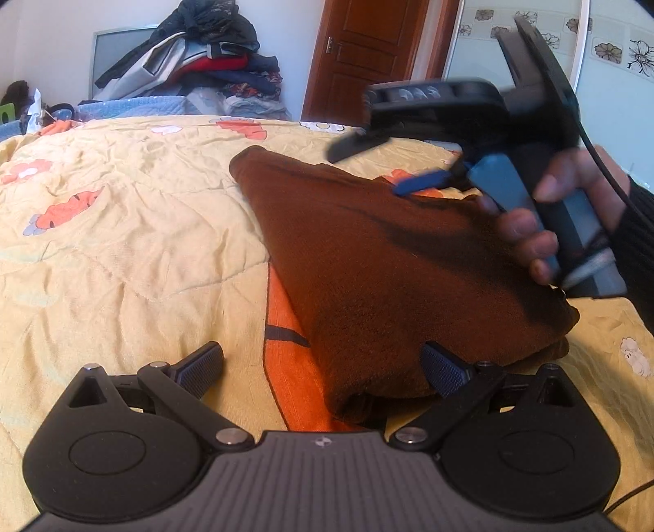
Is pixel <234, 366> out past 11 inches from the camera?
no
How do pixel <559, 354> and pixel <214, 170> compare, which is closer to the camera?
That's pixel <559, 354>.
Out of pixel <242, 49> and pixel <559, 156>, which one is the farther away?
The farther one is pixel <242, 49>.
Is pixel <253, 413> farther from the camera than pixel <247, 191>?
no
Distance between pixel <559, 354> and pixel <214, 170> please
It's about 14.9 inches.
Pixel <247, 191> from pixel <234, 366>, distance?
I'd say 6.7 inches.
